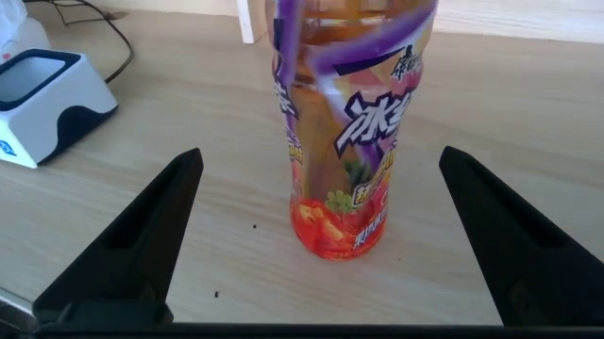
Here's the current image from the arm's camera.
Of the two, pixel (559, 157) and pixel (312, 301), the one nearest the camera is pixel (312, 301).
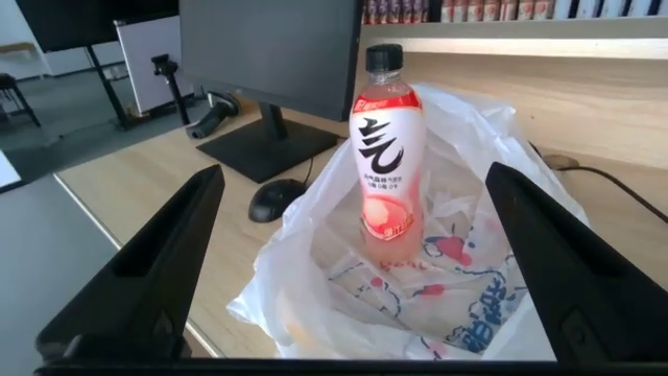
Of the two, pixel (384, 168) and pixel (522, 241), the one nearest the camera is pixel (522, 241).
